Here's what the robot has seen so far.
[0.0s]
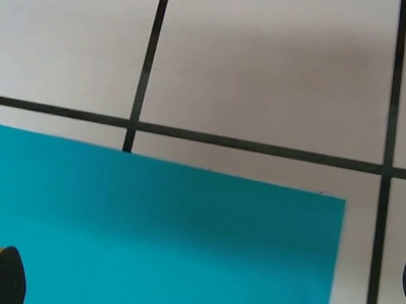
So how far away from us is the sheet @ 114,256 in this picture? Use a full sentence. Seen from the camera, the sheet @ 114,256 lies at a depth of 16 centimeters.
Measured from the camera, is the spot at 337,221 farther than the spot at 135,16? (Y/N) N
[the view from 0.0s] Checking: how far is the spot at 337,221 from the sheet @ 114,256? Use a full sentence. The straight-line distance between the spot at 337,221 and the sheet @ 114,256 is 8 centimeters.
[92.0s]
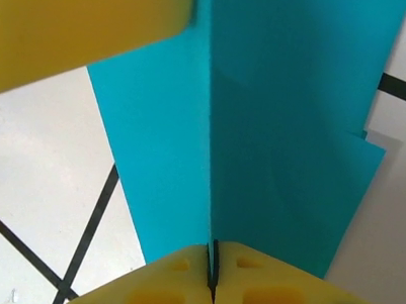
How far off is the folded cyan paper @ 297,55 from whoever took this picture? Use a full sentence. From the lens, the folded cyan paper @ 297,55 is about 9 centimeters away.
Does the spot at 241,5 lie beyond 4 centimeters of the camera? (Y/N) Y
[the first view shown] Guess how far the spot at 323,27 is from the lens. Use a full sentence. In camera coordinates, the spot at 323,27 has a depth of 16 centimeters.
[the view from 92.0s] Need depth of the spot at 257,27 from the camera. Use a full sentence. Looking through the camera, the spot at 257,27 is about 9 centimeters away.
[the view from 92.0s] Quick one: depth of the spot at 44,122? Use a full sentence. Along the camera's viewing axis, the spot at 44,122 is 14 centimeters out.
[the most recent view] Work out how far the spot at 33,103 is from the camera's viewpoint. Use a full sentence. The range from the camera to the spot at 33,103 is 14 centimeters.
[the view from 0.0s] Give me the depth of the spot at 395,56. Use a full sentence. Seen from the camera, the spot at 395,56 lies at a depth of 15 centimeters.
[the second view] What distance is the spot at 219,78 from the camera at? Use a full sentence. From the lens, the spot at 219,78 is about 10 centimeters away.
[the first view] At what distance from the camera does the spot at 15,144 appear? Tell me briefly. The depth at the spot at 15,144 is 17 centimeters.
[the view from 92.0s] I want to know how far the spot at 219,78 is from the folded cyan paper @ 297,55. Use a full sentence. The real-world distance between the spot at 219,78 and the folded cyan paper @ 297,55 is approximately 2 centimeters.
